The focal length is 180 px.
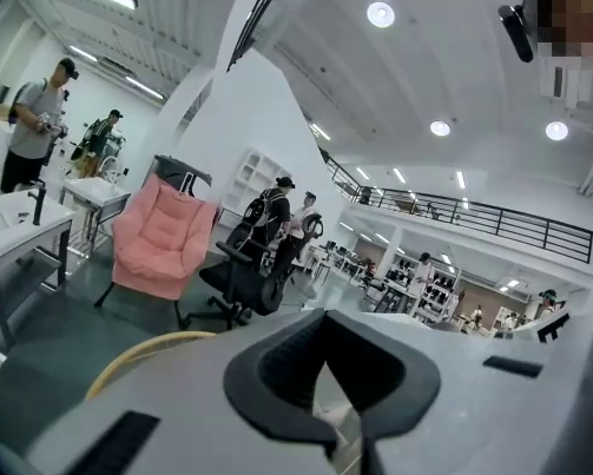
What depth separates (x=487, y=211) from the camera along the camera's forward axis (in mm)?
3247

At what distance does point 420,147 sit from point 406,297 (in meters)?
5.858

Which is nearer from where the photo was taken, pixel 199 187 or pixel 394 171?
pixel 199 187

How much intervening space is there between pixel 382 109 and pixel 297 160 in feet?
14.792

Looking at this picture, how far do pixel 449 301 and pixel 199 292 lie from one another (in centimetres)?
527.9

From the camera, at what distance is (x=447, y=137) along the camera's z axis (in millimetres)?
4167

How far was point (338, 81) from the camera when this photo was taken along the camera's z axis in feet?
16.169

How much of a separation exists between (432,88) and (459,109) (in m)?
1.037

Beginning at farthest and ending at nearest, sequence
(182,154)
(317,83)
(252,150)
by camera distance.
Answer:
(317,83)
(252,150)
(182,154)

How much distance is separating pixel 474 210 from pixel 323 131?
750.8 cm

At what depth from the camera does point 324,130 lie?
7846mm

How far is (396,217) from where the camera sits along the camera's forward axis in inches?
204.20

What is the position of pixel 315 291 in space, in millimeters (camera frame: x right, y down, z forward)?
(381, 1157, 3674)

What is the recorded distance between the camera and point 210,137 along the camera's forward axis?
8.921ft

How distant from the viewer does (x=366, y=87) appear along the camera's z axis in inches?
180.80

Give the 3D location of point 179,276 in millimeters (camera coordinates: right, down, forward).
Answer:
(-730, 247, 1026)

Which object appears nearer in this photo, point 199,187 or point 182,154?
point 199,187

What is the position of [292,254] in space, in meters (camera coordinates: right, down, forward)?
(-0.023, 0.104, 1.118)

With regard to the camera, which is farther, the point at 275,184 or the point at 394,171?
the point at 394,171

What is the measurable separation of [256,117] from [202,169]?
1.418m

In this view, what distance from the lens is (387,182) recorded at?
783.3 centimetres

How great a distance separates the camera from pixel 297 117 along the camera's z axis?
11.153 feet

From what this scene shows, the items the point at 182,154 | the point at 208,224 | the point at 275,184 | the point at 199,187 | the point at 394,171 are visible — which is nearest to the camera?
the point at 208,224
